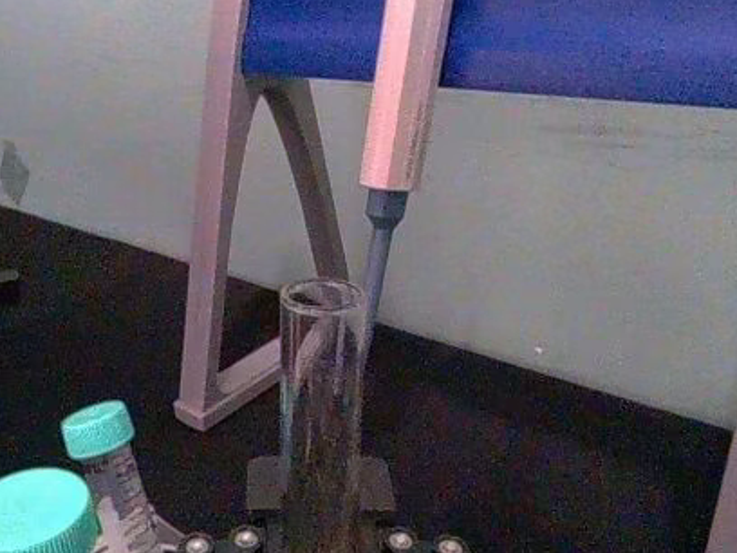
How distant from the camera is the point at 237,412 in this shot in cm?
43.7

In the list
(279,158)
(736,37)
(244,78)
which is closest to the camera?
(736,37)

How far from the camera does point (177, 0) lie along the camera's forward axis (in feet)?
1.809

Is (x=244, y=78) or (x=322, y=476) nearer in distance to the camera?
(x=322, y=476)

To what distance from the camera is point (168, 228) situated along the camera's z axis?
0.659 metres

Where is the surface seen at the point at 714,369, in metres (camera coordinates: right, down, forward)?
(0.193, 0.052, 0.425)

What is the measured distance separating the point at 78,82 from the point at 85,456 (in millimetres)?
542

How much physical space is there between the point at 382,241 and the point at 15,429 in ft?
0.853

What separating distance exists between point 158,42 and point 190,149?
94mm

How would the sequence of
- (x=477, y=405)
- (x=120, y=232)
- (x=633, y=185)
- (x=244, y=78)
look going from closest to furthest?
(x=244, y=78) → (x=633, y=185) → (x=477, y=405) → (x=120, y=232)

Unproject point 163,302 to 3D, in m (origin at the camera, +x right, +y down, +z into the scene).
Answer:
(-0.169, 0.022, 0.572)

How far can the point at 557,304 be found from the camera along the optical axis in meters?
0.462

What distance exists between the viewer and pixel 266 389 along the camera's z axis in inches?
18.09

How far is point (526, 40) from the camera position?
291 mm

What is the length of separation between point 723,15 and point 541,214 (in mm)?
200

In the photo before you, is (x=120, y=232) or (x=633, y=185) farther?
(x=120, y=232)

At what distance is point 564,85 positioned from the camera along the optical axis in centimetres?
28.6

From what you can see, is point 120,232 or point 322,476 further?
point 120,232

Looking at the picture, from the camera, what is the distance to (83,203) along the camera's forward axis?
2.371 ft

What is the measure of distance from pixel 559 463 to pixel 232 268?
33.3 cm

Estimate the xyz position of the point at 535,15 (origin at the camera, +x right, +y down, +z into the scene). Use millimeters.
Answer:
(66, -104, 288)

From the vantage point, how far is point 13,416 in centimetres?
42.1

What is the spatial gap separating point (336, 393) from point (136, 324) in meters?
0.443
